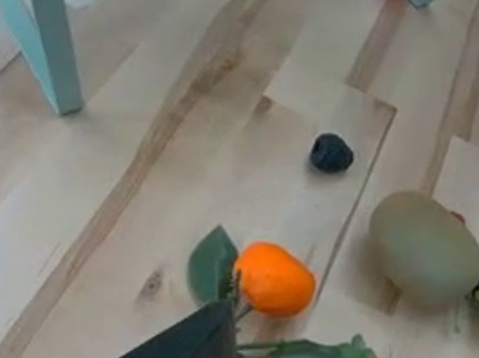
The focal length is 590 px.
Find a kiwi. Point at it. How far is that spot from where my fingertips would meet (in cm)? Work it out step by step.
Where the fingertips would meet: at (379, 328), depth ~ 11.0 cm
Kiwi: at (427, 249), depth ~ 31.8 cm
Ahead = object depth - fingertip depth = 31.8 - 11.0 = 20.8 cm
Right of the fingertips ~ 4.6 cm
Down from the fingertips ~ -0.7 cm
Straight-line distance = sqrt(ahead**2 + right**2 + down**2) = sqrt(20.8**2 + 4.6**2 + (-0.7)**2) = 21.3 cm
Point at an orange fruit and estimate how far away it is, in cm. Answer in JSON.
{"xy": [271, 277], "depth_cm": 28.6}
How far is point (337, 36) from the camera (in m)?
0.439
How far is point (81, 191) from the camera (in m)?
0.322
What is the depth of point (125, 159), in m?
0.340
